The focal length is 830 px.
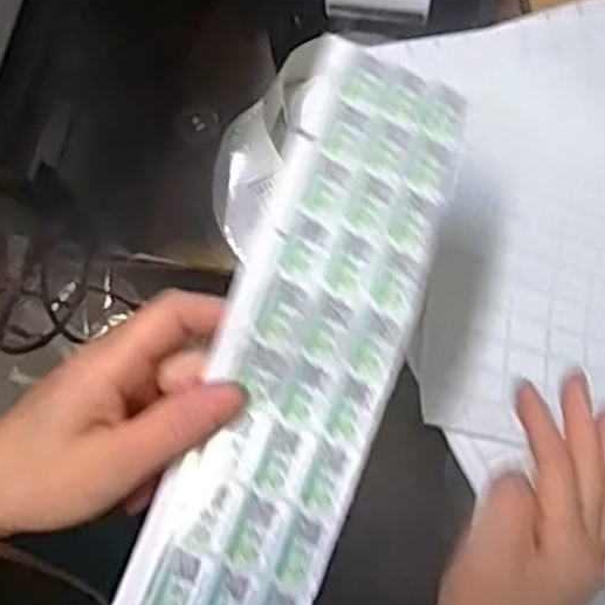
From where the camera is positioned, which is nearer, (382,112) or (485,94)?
(382,112)

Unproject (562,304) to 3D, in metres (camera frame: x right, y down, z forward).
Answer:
(0.165, 0.000, 0.522)

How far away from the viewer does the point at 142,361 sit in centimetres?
34.1

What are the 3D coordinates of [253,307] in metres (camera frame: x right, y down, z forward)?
(-0.019, 0.000, 0.343)

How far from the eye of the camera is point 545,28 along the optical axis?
0.50 m

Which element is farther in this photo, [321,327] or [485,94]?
[485,94]

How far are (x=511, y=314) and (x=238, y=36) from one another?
336mm

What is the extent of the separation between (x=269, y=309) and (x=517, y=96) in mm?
260

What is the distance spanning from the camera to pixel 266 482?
348mm

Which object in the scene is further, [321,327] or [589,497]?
[589,497]

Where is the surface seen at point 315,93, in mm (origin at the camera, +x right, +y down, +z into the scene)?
(6, -94, 359)

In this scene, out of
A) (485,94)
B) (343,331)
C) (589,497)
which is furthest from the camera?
(485,94)

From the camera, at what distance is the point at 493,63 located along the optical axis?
504 mm

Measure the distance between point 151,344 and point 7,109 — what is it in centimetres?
13.0

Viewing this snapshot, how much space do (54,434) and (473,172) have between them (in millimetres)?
295

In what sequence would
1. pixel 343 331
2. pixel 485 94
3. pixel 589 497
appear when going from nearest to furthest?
pixel 343 331 < pixel 589 497 < pixel 485 94

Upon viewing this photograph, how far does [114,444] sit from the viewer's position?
333mm

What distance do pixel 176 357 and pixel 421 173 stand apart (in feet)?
0.43

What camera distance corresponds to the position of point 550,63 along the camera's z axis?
505 mm

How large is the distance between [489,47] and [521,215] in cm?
10.9

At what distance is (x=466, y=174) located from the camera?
50.0 centimetres

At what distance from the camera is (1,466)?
33.4cm

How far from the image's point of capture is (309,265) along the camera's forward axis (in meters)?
0.34
